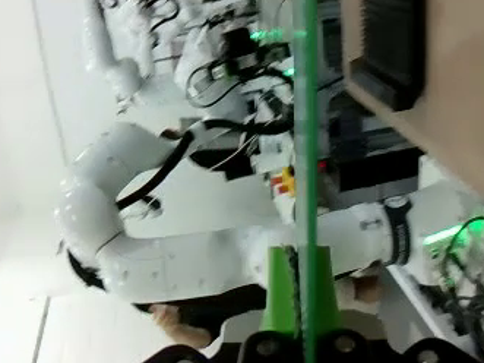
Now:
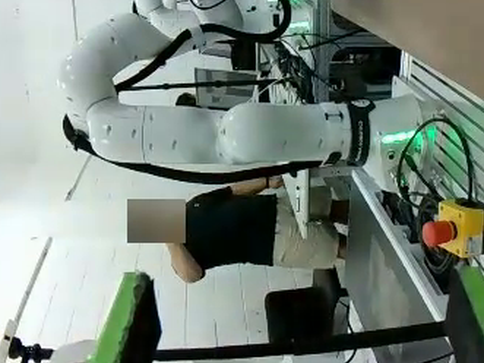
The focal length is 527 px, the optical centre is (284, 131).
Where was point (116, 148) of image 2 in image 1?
[135, 291]
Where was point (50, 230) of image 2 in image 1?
[47, 289]
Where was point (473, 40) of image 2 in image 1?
out of view
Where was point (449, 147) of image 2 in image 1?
out of view
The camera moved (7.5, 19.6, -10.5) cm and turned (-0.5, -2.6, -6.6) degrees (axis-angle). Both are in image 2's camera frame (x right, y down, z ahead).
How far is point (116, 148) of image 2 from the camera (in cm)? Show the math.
Match in image 1: (135, 291)
Lens distortion: too large to triangulate
Depth by eye: about 94.3 cm
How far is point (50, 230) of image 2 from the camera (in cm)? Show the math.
Match in image 1: (47, 289)
Lens distortion: too large to triangulate
Depth by eye: about 408.6 cm
